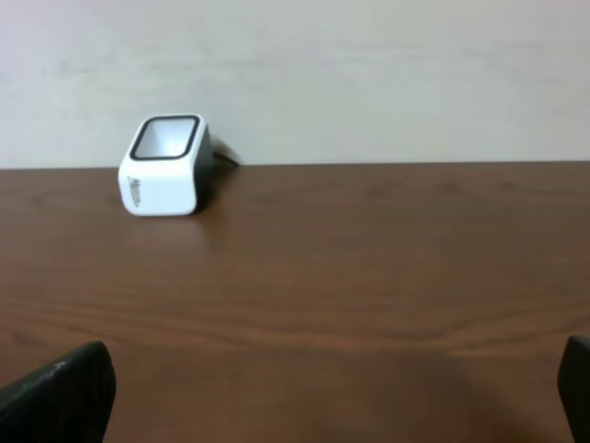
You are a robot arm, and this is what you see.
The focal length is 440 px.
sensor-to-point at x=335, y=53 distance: 0.55 m
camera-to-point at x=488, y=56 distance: 0.52 m
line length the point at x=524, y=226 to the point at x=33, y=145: 0.68 m
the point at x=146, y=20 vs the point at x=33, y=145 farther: The point at x=33, y=145
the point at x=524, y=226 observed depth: 0.44 m
